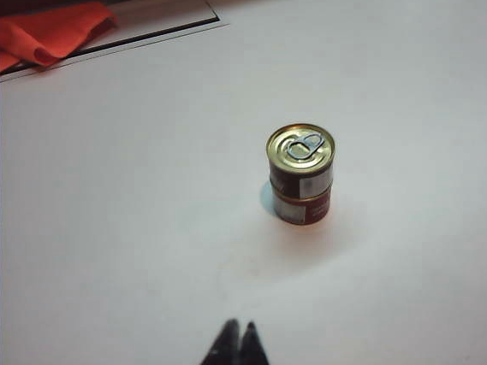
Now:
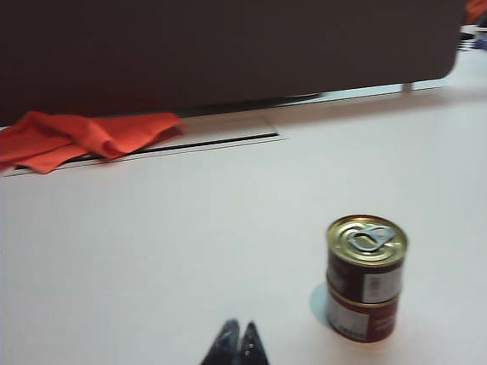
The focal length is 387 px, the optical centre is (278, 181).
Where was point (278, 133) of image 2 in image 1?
[218, 18]
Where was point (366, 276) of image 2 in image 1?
[301, 180]
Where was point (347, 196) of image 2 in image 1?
[291, 88]
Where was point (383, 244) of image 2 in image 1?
[315, 150]
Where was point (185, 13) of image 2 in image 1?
out of view
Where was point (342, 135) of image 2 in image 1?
[286, 14]
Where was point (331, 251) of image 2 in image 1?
[271, 162]
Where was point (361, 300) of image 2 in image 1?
[299, 197]
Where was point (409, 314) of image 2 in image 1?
[341, 197]
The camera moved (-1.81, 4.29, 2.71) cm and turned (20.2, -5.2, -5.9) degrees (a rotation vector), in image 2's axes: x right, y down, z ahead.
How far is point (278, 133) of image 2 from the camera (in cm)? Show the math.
In image 1: (218, 18)
Lens distortion: small
Corrected for the turn = (218, 18) rotated by (-20.2, 5.2, 5.9) degrees = (266, 161)
Parallax in y = 161 - 133 = 28 px
Pixels from centre = 161 - 181 = -20 px
Depth = (focal length * move down - pixels from centre * move ahead) / parallax = (387 * 4.29 - (-20) * 2.71) / 28 = (1660.23 - (-54.2)) / 28 = 1714.43 / 28 = 61.2 cm
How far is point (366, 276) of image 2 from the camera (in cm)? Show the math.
In image 1: (301, 180)
Lens distortion: small
Corrected for the turn = (301, 180) rotated by (-20.2, 5.2, 5.9) degrees = (332, 327)
Parallax in y = 327 - 276 = 51 px
Pixels from centre = 327 - 181 = 146 px
Depth = (focal length * move down - pixels from centre * move ahead) / parallax = (387 * 4.29 - 146 * 2.71) / 51 = (1660.23 - 395.66) / 51 = 1264.57 / 51 = 24.8 cm
